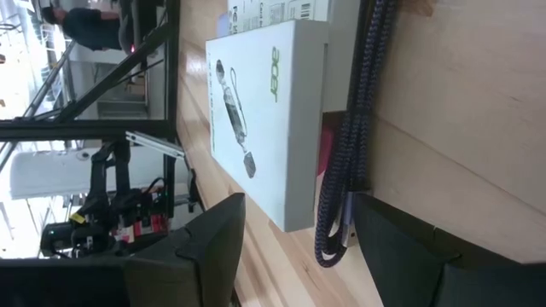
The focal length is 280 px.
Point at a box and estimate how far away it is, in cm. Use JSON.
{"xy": [273, 119], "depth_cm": 11.4}
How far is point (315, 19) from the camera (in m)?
0.110
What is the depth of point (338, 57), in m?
0.112
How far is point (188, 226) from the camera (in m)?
0.075
